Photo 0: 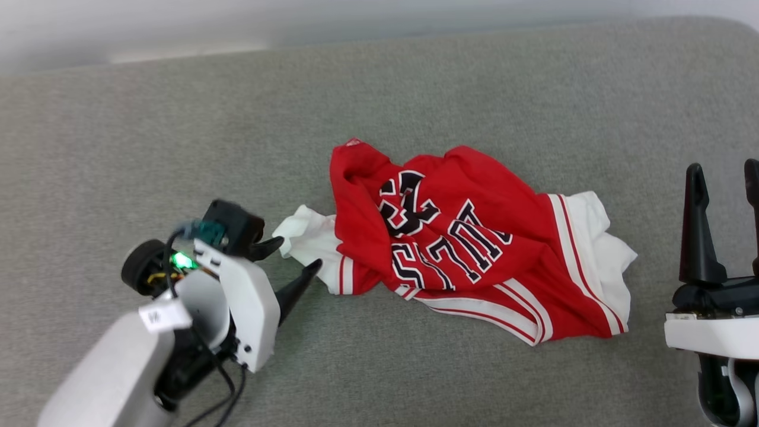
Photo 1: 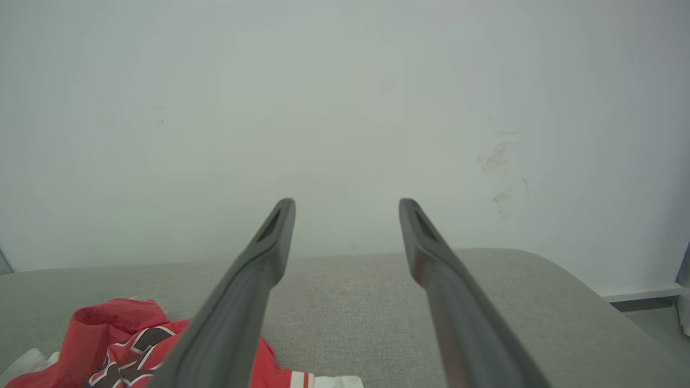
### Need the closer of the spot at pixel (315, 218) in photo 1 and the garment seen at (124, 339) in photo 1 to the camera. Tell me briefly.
The garment seen at (124, 339) in photo 1.

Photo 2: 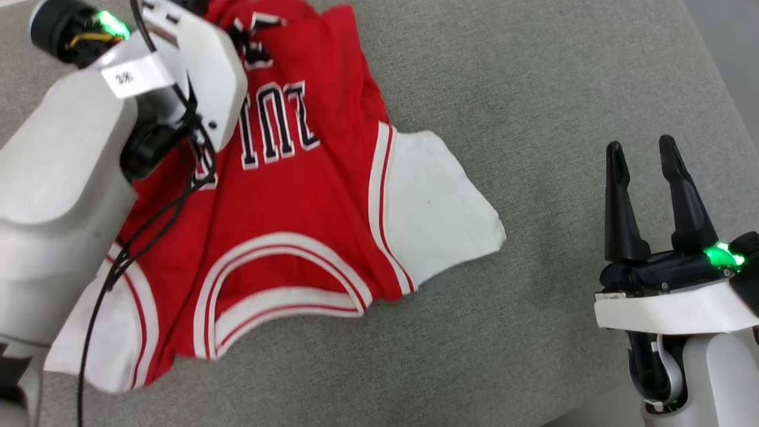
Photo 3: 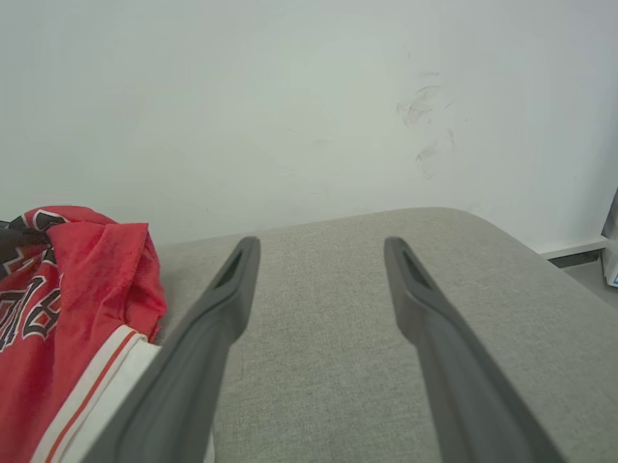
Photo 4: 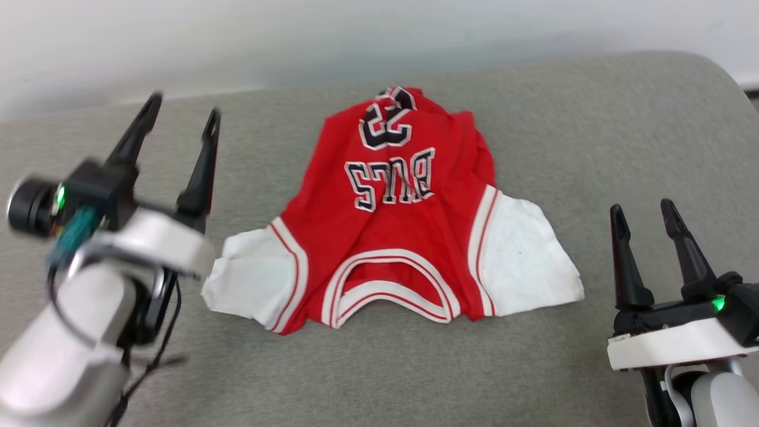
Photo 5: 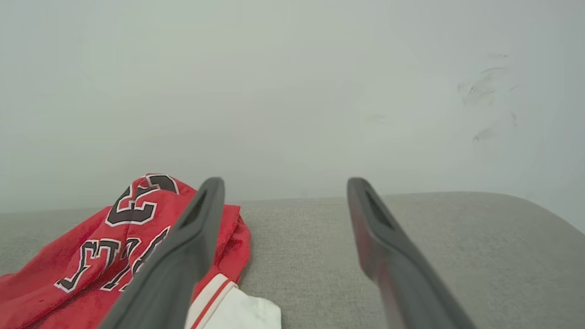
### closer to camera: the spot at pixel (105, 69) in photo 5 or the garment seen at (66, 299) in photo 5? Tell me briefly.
The garment seen at (66, 299) in photo 5, by the look of it.

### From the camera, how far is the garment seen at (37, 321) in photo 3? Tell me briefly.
I'd say 23.2 centimeters.

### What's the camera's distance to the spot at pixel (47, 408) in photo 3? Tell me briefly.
Somewhere near 19.5 centimeters.

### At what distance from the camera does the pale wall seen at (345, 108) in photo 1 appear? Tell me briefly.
54.8 centimeters or so.

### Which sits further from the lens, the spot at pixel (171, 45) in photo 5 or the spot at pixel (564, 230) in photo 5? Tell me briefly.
the spot at pixel (171, 45) in photo 5

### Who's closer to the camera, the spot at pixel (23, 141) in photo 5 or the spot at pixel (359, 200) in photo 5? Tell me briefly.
The spot at pixel (359, 200) in photo 5 is closer.

